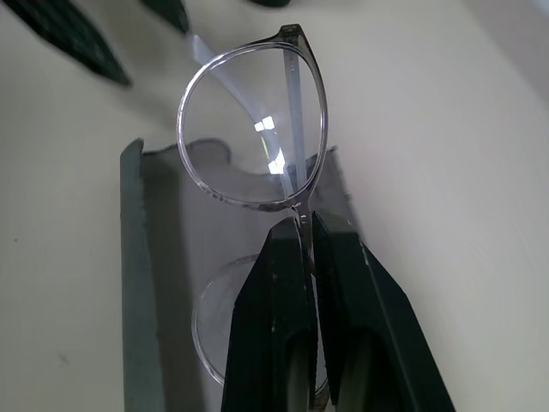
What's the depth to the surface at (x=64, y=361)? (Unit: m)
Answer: 0.141m
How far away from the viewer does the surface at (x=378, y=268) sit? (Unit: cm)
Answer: 6.9cm
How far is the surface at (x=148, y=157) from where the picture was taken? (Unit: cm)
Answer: 18.6cm
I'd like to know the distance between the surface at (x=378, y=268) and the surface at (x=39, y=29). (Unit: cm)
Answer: 17.2cm
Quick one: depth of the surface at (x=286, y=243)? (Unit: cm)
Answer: 7.6cm
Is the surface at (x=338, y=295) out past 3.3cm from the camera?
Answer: yes
